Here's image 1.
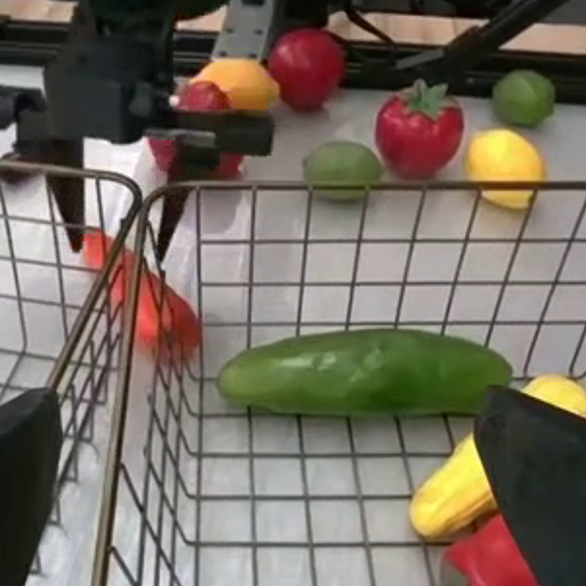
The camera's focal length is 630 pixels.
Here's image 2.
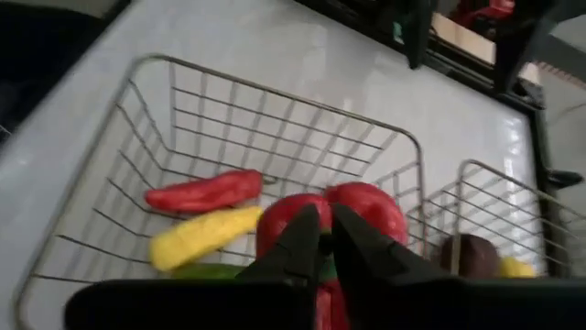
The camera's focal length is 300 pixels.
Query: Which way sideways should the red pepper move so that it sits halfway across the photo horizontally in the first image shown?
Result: left
